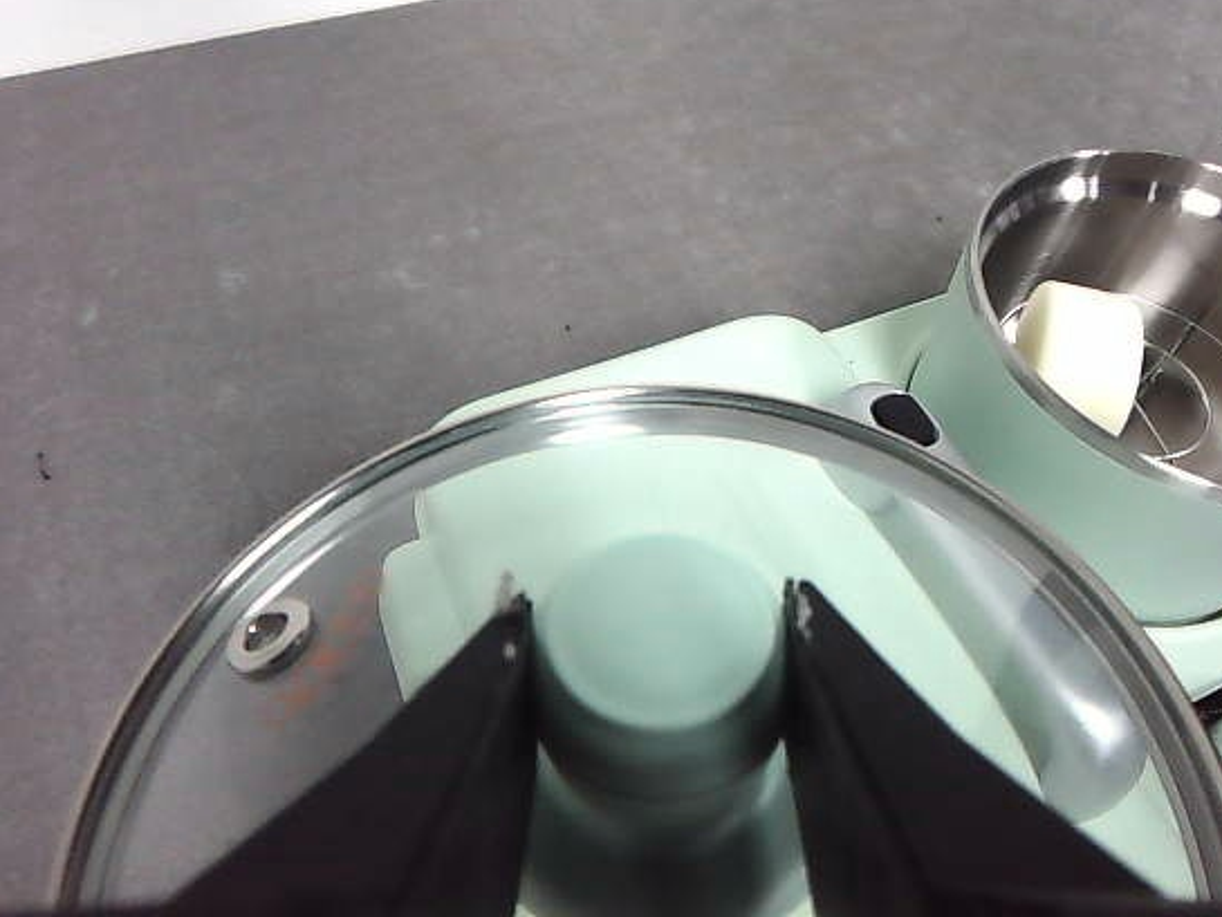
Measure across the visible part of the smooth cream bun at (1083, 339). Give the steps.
Physical span ≈ 4.5 cm
Opposite edges: (1029, 298), (1138, 381)
Apparent span = √((1138 − 1029)² + (381 − 298)²) = 137 px
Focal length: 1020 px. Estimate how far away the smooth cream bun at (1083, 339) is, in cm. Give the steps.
Distance = focal length × physical span / apparent span = 1020 × 4.5 / 137 = 33.5 cm
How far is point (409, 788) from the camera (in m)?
0.081
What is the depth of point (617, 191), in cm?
56.2
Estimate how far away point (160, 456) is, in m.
0.435
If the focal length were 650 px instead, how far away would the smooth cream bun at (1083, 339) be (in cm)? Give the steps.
Distance = focal length × physical span / apparent span = 650 × 4.5 / 137 = 21.4 cm
